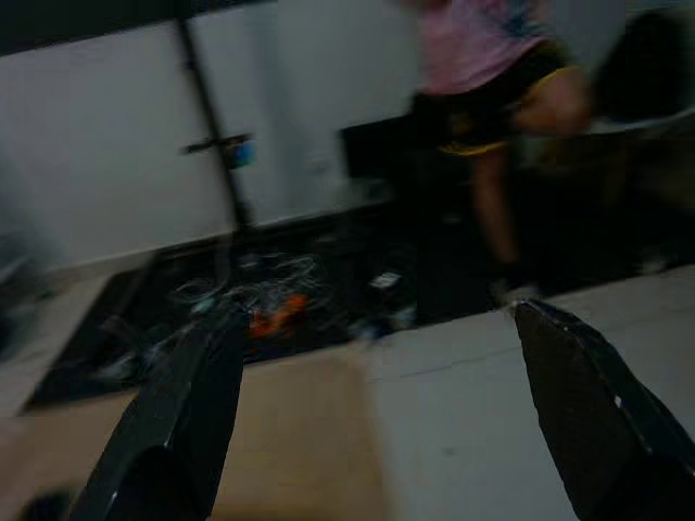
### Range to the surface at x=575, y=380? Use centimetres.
approximately 8.4 cm

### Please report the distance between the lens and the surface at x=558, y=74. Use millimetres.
approximately 1102 mm

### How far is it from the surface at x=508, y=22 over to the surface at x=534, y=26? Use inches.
approximately 3.1 in

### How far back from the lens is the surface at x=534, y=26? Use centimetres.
approximately 119.1 cm

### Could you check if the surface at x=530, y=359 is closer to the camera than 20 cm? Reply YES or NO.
YES

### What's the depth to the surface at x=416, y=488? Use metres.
approximately 0.959 m

